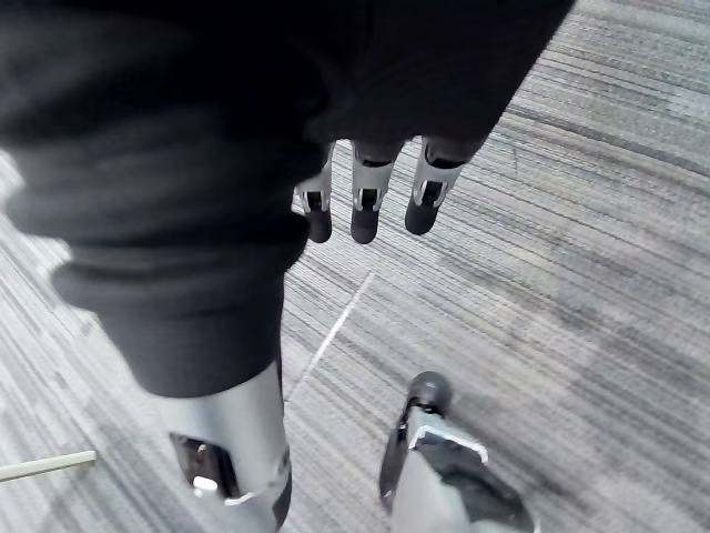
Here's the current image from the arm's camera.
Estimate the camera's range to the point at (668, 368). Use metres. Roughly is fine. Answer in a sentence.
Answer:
Measured from the camera, the point at (668, 368) is 0.43 m away.
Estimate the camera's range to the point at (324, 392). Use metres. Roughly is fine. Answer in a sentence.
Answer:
Measured from the camera, the point at (324, 392) is 0.54 m away.
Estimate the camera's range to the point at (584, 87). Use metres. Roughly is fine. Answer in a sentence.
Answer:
Measured from the camera, the point at (584, 87) is 0.54 m away.
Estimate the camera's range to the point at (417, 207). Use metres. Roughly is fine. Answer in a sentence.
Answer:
Measured from the camera, the point at (417, 207) is 0.16 m away.
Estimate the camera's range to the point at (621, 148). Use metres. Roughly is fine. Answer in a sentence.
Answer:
Measured from the camera, the point at (621, 148) is 0.50 m away.
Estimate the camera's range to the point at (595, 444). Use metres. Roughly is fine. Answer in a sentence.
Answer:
Measured from the camera, the point at (595, 444) is 0.43 m away.
